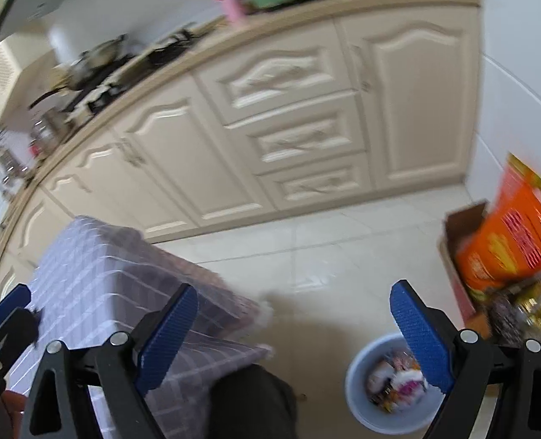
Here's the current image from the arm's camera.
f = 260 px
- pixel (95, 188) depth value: 102 cm
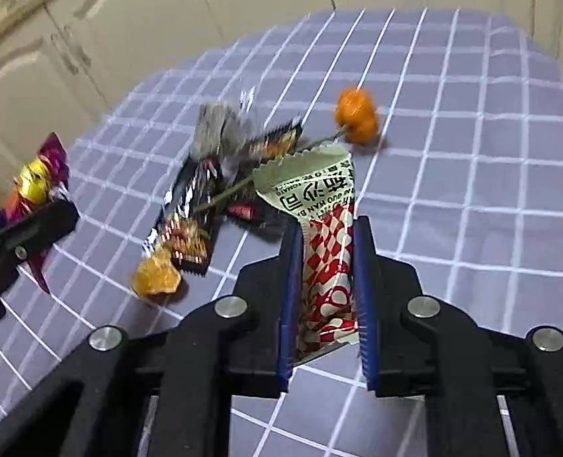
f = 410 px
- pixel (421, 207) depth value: 24 cm
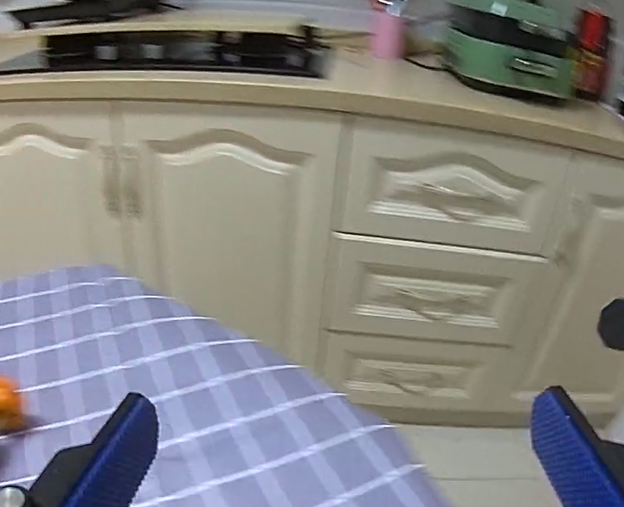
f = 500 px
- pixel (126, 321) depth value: 37 cm
